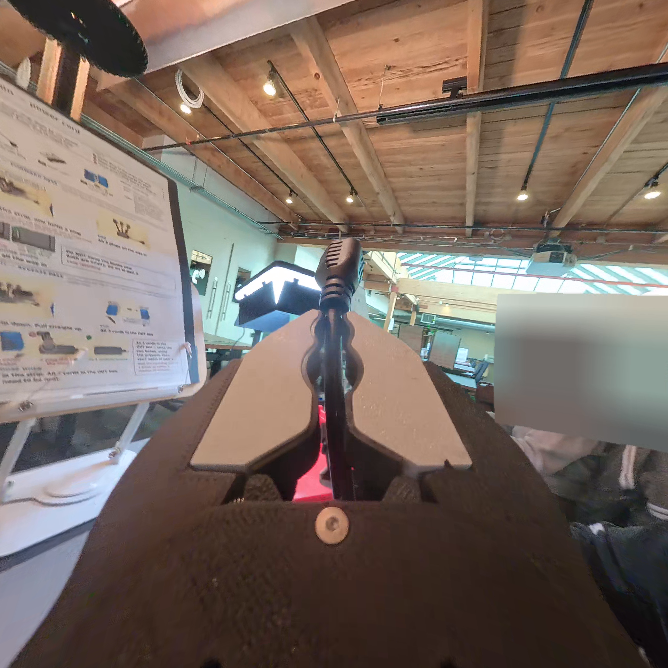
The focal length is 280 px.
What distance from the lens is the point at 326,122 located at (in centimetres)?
264.4

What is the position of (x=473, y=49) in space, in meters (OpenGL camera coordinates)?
(0.991, 2.017, -1.988)

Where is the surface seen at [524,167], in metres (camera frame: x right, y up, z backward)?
(2.288, 2.008, -3.373)

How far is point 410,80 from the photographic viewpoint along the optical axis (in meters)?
2.556

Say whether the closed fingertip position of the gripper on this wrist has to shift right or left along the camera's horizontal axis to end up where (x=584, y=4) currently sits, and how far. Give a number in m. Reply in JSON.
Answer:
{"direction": "right", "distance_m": 1.600}

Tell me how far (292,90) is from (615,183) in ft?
12.603

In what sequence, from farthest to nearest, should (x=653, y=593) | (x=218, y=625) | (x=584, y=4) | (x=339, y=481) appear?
(x=584, y=4), (x=653, y=593), (x=339, y=481), (x=218, y=625)

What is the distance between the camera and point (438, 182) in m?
4.031

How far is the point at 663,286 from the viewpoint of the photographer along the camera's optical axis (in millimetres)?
4636

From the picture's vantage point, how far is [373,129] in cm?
327.4

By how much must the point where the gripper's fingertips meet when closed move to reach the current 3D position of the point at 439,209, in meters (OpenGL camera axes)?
(1.788, 2.110, -4.617)

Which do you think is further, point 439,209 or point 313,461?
point 439,209

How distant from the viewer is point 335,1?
117.3 cm

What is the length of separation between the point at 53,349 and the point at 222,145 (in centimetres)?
508.2

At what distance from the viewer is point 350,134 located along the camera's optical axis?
3.066m

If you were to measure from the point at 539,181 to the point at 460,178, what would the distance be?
3.072 ft

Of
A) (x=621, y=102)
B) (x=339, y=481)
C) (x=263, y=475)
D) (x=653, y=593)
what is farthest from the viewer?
(x=621, y=102)

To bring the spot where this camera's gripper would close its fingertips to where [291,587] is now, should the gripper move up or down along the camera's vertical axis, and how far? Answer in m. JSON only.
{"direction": "down", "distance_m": 0.048}

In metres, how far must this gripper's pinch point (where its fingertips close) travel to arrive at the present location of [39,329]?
0.417

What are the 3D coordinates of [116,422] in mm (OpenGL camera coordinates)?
(-1643, -669, -2116)

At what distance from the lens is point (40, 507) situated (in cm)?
37.4

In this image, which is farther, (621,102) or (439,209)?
(439,209)

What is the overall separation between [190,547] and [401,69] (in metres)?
3.447

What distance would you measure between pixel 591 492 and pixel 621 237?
4.971 m

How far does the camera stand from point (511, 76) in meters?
2.330

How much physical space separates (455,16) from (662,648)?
10.324 ft

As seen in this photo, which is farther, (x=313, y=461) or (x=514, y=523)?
(x=313, y=461)
